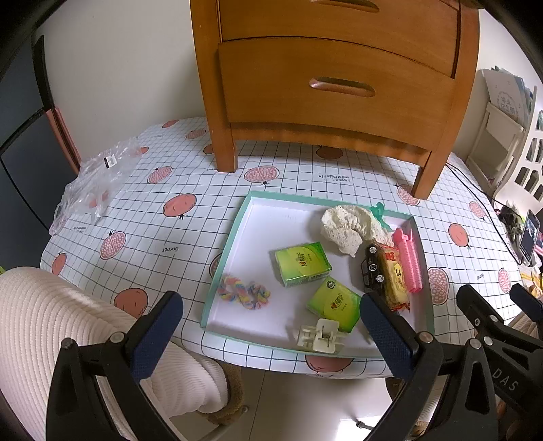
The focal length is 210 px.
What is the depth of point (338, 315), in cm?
22.1
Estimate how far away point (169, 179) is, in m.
0.440
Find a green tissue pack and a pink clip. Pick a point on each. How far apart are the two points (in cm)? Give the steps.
Green tissue pack: at (300, 264), depth ≈ 26.6 cm
Pink clip: at (404, 242), depth ≈ 27.9 cm
Offset in the image plane ≈ 17.3 cm
Depth offset = 27.9 - 26.6 = 1.3 cm
Straight-line distance = sqrt(offset in the image plane^2 + depth offset^2) = sqrt(17.3^2 + 1.3^2) = 17.3 cm
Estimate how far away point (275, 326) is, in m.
0.239
